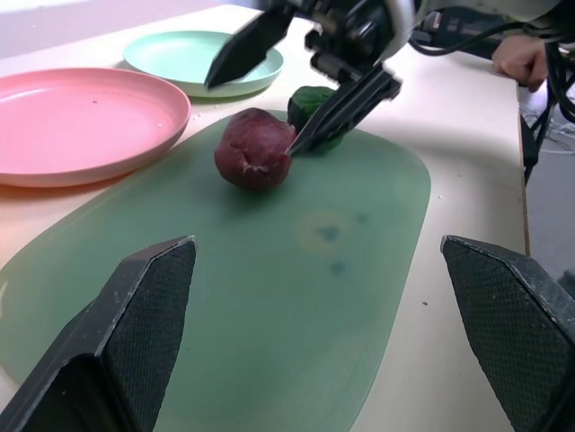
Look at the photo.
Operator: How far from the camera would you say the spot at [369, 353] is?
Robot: 175 mm
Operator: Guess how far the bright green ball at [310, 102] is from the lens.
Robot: 288 mm
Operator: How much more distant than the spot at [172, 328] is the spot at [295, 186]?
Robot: 191 mm
